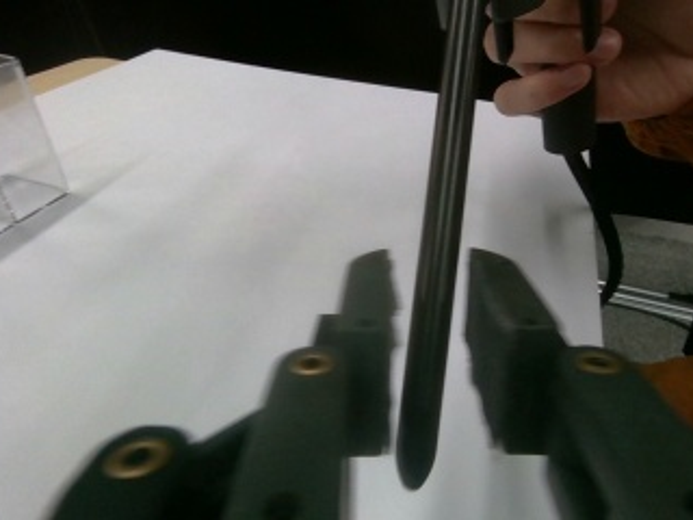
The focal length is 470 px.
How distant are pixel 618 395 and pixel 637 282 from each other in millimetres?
1404

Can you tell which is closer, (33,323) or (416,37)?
(33,323)

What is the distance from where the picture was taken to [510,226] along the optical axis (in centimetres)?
30.9

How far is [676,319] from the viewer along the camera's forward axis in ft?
3.587

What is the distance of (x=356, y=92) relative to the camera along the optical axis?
0.492m

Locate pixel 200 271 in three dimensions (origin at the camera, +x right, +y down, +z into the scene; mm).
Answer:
(-80, 7, 269)

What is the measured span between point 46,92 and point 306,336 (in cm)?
44.9

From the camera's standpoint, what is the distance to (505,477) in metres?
0.177

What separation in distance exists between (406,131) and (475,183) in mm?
99

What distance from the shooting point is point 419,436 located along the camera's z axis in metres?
0.081

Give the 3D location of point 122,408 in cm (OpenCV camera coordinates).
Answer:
(-9.2, 6.1, 20.1)

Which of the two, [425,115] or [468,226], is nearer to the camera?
[468,226]

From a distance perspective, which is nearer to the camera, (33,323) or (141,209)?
(33,323)

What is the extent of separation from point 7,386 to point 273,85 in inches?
14.93

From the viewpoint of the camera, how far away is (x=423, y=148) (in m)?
0.397

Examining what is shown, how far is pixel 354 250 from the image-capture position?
11.30 inches

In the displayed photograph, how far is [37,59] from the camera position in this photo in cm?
126.3

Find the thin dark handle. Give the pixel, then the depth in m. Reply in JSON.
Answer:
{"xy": [442, 250], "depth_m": 0.081}
